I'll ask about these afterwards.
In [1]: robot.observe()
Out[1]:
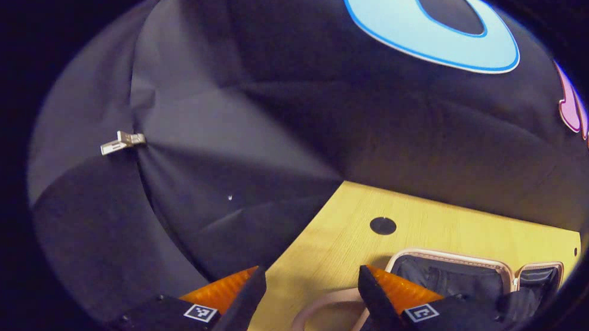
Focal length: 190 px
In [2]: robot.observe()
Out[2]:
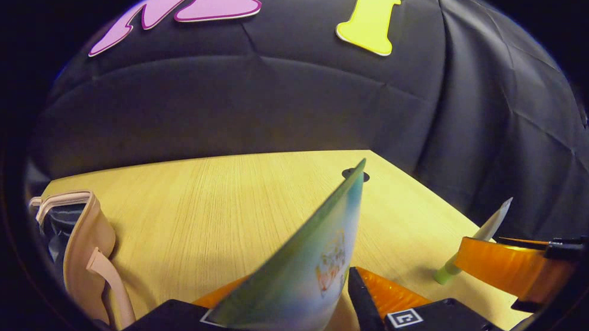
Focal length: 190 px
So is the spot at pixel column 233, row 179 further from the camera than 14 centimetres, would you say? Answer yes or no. Yes.
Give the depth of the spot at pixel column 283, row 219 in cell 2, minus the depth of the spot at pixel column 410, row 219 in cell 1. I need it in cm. -9.5 centimetres.
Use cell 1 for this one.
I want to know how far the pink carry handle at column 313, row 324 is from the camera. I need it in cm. 16.4 centimetres.
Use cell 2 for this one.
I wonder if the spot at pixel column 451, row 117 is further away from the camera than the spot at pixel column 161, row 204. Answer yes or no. Yes.
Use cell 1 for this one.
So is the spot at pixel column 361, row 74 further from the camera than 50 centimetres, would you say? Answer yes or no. No.
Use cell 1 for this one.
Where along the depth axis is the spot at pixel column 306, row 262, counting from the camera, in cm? 27.9 centimetres.
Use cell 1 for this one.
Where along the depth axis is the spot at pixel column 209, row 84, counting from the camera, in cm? 37.1 centimetres.
